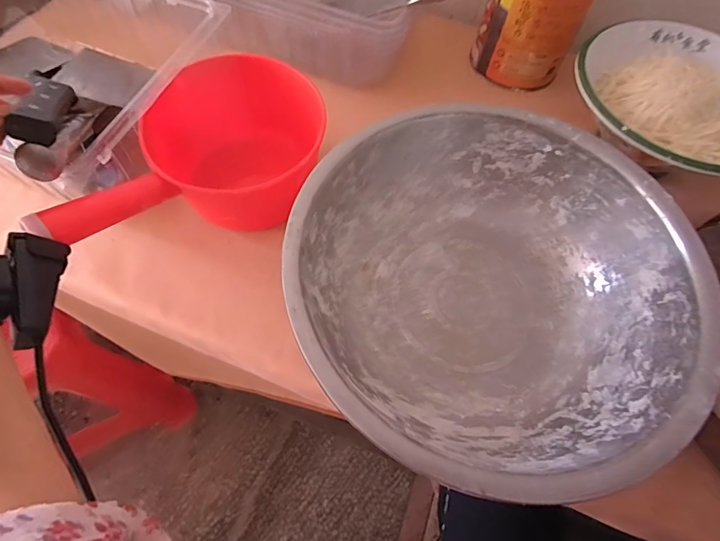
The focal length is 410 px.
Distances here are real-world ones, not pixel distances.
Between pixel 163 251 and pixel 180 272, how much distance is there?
0.121 feet

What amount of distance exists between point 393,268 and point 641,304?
23.3 centimetres

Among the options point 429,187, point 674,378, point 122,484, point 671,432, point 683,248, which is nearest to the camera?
point 671,432

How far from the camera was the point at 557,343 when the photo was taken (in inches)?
16.11

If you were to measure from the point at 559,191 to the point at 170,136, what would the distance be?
0.426m

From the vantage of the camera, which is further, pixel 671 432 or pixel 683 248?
pixel 683 248

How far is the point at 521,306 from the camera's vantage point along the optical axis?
1.388ft

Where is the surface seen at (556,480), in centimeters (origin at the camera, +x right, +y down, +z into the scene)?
(12.4, 13.3, 26.3)

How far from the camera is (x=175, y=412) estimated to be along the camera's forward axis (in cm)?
91.8

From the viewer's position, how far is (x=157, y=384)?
2.758 feet

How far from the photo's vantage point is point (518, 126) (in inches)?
16.10

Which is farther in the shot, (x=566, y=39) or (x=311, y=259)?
(x=566, y=39)

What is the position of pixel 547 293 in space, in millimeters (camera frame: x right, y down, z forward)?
(198, 24, 432)

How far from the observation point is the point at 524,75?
21.47 inches

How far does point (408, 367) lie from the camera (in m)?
0.393

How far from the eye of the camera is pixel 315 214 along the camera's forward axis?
35.9 cm

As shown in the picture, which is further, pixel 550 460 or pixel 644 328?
pixel 644 328

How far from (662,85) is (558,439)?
391mm

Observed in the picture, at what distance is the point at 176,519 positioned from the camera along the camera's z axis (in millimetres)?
928

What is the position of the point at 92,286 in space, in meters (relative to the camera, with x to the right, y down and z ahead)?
(-0.280, 0.016, 0.421)

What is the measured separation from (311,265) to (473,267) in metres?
0.187

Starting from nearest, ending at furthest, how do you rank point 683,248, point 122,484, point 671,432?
point 671,432
point 683,248
point 122,484

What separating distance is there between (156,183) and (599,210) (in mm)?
429
